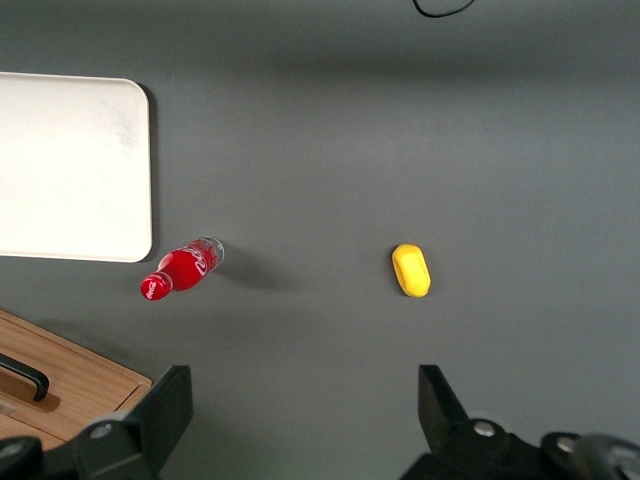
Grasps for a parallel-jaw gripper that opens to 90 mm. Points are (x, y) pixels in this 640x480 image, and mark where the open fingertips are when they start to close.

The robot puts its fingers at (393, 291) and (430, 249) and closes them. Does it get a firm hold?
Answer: Yes

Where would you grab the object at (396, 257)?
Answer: [[389, 275], [429, 263]]

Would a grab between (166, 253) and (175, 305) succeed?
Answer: Yes

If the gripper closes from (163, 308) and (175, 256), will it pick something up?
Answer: Yes

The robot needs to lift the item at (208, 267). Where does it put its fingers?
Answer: [[157, 259], [183, 294]]

